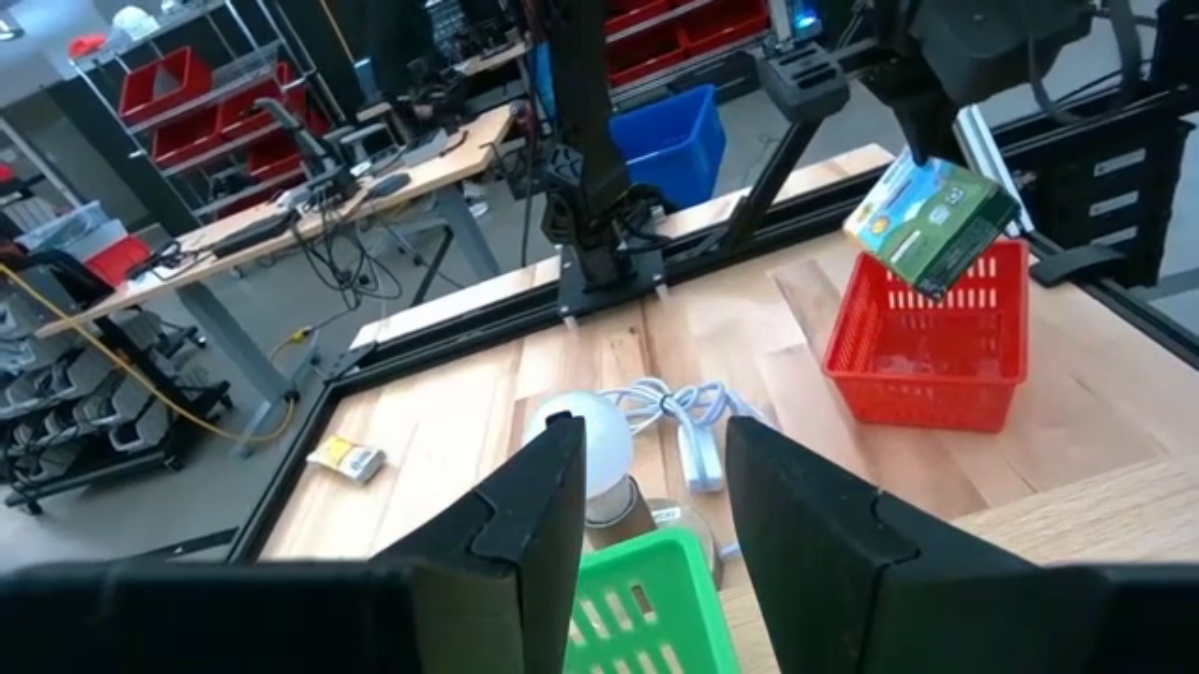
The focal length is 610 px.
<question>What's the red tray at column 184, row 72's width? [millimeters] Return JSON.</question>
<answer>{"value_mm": 319}</answer>
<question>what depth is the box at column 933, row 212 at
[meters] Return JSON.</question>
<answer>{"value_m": 0.377}</answer>
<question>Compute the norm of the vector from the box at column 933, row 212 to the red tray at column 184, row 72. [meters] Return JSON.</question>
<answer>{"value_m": 5.206}</answer>
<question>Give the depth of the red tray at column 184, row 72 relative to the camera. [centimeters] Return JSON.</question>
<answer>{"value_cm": 414.9}</answer>
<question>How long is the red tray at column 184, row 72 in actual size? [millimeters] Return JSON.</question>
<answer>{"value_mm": 660}</answer>
